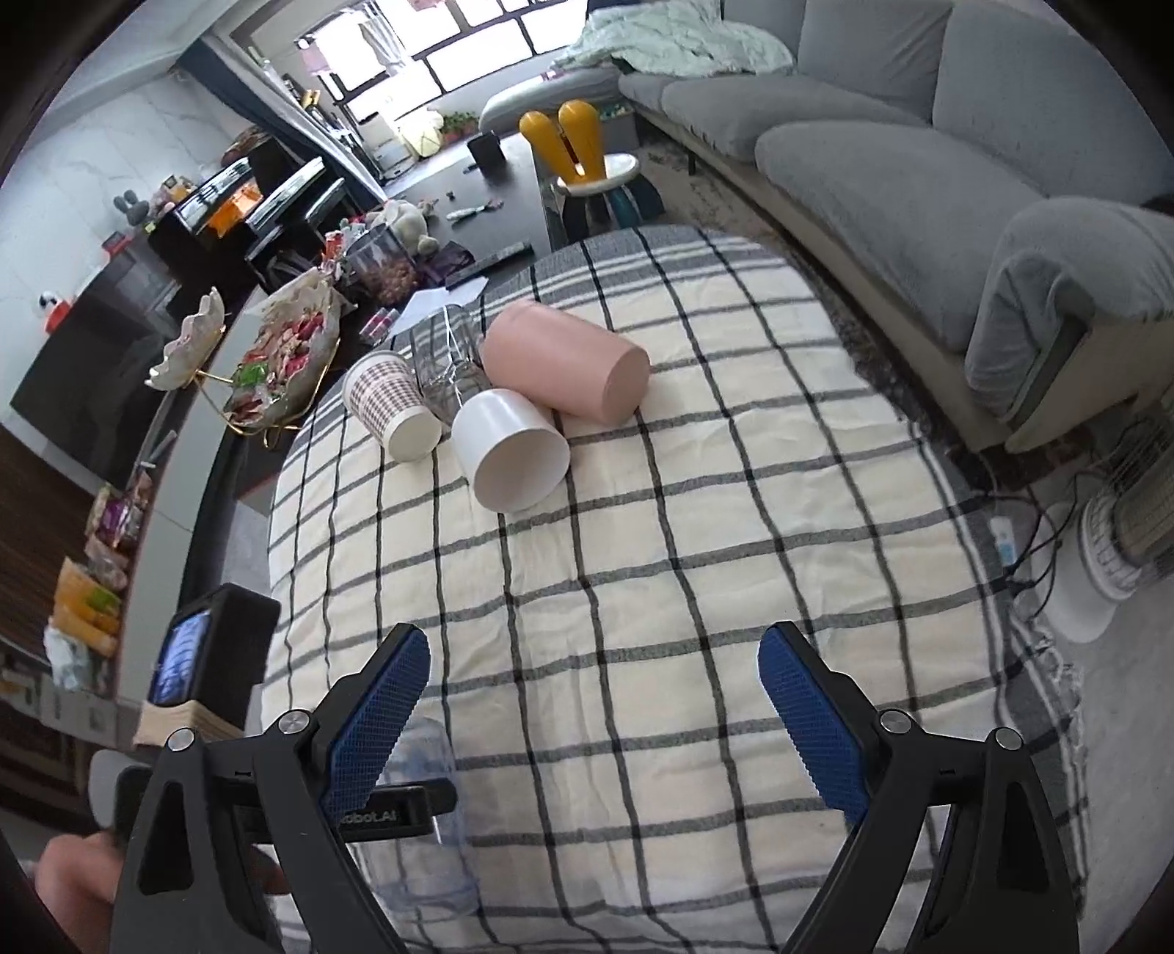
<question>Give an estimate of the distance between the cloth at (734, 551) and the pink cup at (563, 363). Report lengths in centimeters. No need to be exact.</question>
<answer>16 centimeters</answer>
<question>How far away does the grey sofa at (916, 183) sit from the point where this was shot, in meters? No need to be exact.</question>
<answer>0.45 meters</answer>
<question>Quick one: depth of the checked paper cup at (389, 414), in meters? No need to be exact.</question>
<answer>0.33 meters</answer>
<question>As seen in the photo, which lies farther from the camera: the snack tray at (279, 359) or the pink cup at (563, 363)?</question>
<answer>the snack tray</answer>
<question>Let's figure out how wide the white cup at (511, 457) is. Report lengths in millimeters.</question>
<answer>64 millimeters</answer>
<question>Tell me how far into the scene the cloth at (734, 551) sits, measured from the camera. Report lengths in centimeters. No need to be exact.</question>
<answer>25 centimeters</answer>
